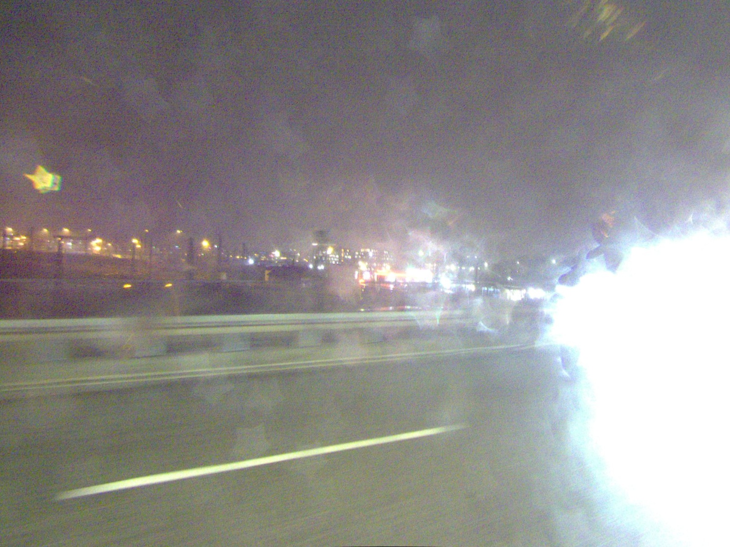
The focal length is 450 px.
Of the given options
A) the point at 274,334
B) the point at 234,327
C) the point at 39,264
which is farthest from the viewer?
the point at 39,264

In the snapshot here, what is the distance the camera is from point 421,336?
9.42 meters

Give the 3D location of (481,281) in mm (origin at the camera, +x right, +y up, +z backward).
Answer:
(3654, -235, -13872)

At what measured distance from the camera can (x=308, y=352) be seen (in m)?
7.96

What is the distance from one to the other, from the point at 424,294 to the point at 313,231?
34.6 feet

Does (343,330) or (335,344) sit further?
(343,330)

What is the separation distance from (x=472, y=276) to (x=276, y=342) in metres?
7.26

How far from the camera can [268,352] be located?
25.5ft

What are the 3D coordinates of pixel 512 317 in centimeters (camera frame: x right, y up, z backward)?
(359, -104, -1069)

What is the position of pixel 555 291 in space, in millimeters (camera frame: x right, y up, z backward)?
(6781, -613, -15625)

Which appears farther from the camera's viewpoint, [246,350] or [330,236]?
[330,236]

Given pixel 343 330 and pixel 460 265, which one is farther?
pixel 460 265

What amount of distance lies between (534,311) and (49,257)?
127 ft

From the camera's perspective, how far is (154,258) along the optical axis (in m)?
24.1

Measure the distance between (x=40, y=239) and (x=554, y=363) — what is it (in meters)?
38.7

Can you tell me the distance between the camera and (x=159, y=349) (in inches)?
297

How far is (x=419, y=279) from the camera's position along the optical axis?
41.8 feet

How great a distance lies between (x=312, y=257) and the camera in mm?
22243

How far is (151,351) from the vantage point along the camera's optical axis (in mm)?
7422

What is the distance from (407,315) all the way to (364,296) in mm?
3023

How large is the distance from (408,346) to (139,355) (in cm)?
456

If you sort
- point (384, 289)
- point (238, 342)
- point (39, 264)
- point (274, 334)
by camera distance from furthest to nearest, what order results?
1. point (39, 264)
2. point (384, 289)
3. point (274, 334)
4. point (238, 342)

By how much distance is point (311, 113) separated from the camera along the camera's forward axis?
4.22ft
